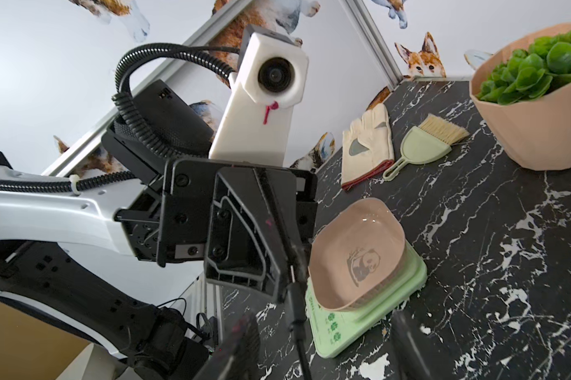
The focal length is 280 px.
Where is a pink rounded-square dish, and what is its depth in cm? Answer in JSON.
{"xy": [357, 252], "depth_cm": 41.5}
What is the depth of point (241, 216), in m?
0.14
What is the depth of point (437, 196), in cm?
44.2
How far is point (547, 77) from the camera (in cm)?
26.6
